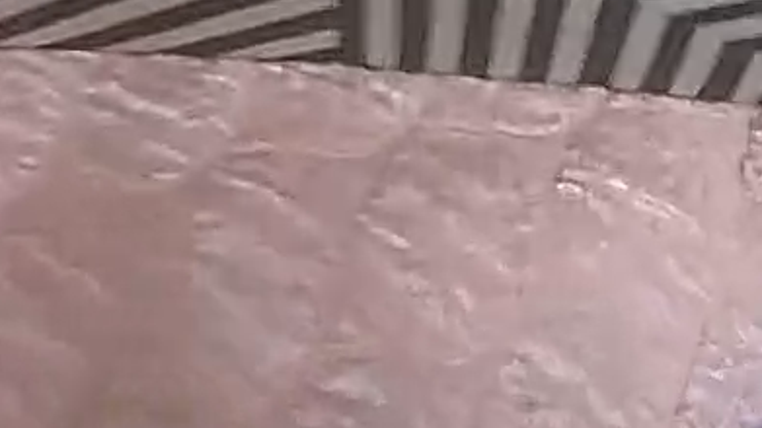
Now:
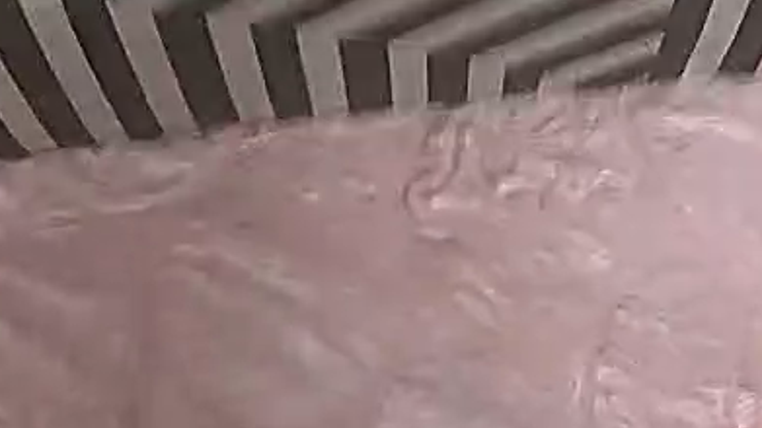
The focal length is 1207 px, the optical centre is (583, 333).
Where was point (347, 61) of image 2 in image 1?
[721, 59]
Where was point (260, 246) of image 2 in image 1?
[628, 182]
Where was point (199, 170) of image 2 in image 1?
[573, 115]
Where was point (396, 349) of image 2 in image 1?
[730, 279]
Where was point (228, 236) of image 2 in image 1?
[604, 170]
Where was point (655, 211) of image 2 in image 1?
out of view
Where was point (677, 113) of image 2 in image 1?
out of view
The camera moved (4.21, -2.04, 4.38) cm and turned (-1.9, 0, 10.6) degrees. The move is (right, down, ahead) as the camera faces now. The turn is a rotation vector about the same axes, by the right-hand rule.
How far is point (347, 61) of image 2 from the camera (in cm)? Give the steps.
Same point in image 1: (721, 59)
Lens distortion: too large to triangulate
Estimated depth ≈ 14.4 cm
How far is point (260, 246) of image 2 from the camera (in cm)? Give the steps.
Same point in image 1: (628, 182)
Lens distortion: too large to triangulate
Estimated depth ≈ 14.5 cm
